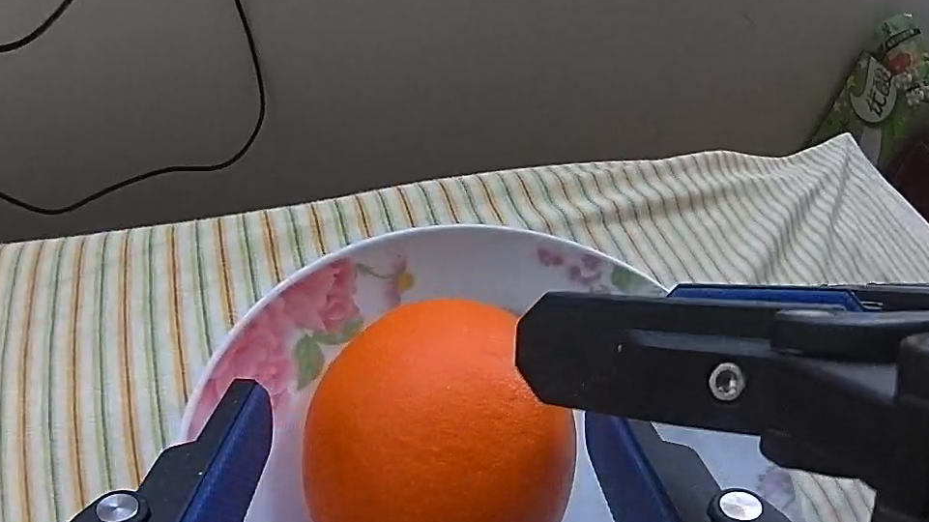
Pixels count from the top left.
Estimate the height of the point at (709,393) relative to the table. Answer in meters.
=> 0.112
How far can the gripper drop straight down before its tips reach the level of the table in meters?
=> 0.054
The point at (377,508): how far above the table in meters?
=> 0.065
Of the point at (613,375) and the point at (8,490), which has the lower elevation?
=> point at (8,490)
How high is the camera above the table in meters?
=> 0.172
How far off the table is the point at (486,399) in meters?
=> 0.074
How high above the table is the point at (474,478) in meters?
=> 0.070
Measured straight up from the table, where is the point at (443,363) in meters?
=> 0.073
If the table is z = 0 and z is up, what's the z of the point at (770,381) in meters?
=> 0.119
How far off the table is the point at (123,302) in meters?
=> 0.000
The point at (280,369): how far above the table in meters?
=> 0.025
